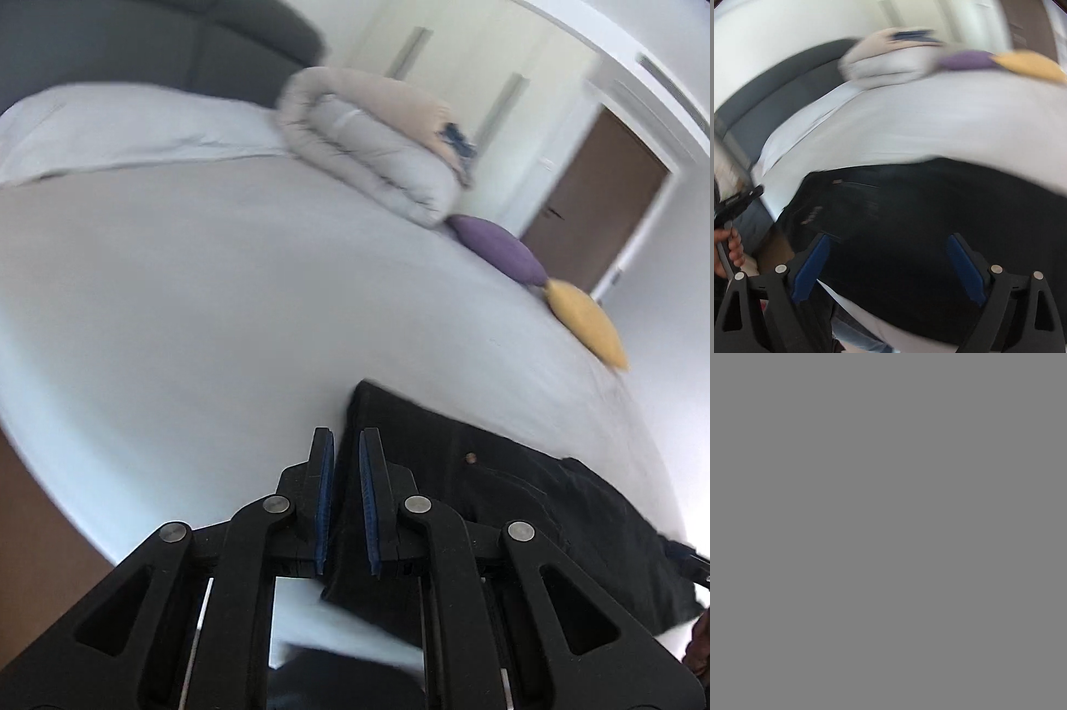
What's the depth of the point at [907, 126] in this frame? 20.7in
How far does the camera sit from the point at [891, 94]? 36.0in
Compute the depth of the point at [869, 55] in camera coordinates. 44.6in
For this photo, is the point at [776, 273] or the point at [781, 139] closer to the camera? The point at [776, 273]
4in — is the point at [779, 273] closer than that to the camera? True or false? True
What's the distance to the point at [922, 119] from the camera position? 20.5in
Based on this photo, what's the distance between the point at [779, 273] and the point at [907, 126]? 20.6in
